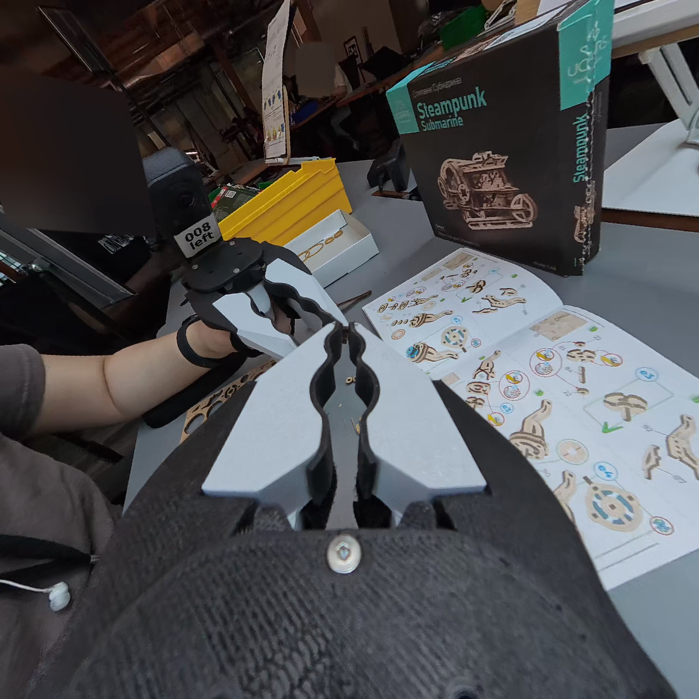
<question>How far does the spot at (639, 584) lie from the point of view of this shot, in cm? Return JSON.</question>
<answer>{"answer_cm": 13}</answer>
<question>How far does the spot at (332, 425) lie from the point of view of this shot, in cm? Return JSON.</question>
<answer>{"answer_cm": 27}</answer>
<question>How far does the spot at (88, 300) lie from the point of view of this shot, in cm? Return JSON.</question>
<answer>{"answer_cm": 77}</answer>
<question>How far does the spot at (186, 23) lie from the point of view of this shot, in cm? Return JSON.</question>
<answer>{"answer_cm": 461}</answer>
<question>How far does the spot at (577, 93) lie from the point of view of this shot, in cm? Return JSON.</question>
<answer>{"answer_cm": 17}</answer>
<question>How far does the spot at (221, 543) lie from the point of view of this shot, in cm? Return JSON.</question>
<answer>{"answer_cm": 5}</answer>
